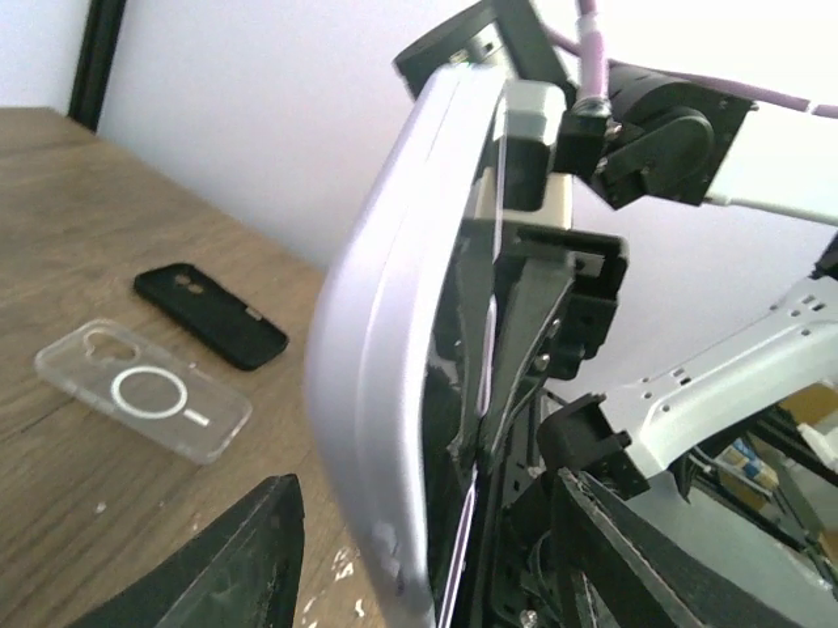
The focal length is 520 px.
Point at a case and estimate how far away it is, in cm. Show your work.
Pixel: (102, 365)
Edges: (59, 340), (234, 436)
Size in the image = √((234 − 59)² + (436 − 340)²) = 200 px
Physical size ≈ 15.2 cm
Depth = focal length × physical size / size in the image = 520 × 15.2 / 200 = 39.5 cm
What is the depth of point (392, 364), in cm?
6.5
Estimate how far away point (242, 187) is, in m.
0.754
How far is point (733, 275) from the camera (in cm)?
64.7
